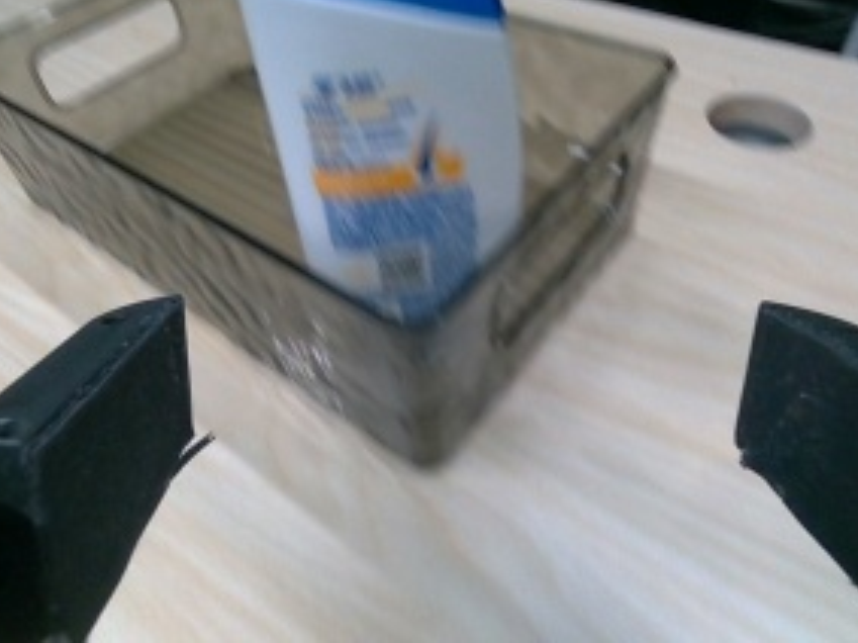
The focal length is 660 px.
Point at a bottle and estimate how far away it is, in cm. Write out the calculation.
Position in the image: (386, 113)
Opposite edges: (274, 131), (509, 75)
Size in the image = √((509 - 274)² + (131 - 75)²) = 242 px
True size ≈ 5.7 cm
Depth = focal length · true size / size in the image = 660 · 5.7 / 242 = 15.5 cm
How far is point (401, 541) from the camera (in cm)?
20.2
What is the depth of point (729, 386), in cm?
22.9
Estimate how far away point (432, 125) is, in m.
0.15
